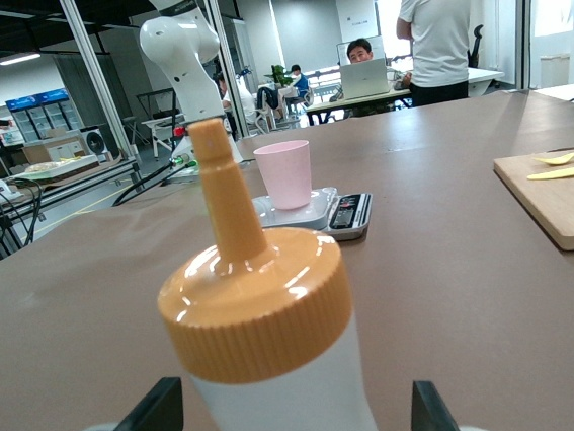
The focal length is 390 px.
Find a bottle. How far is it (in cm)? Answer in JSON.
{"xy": [257, 309], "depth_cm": 8.8}
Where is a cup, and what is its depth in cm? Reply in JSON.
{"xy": [284, 161], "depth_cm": 51.3}
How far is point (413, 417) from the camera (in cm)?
14.6
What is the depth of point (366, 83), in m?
2.661
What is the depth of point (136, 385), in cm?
32.1
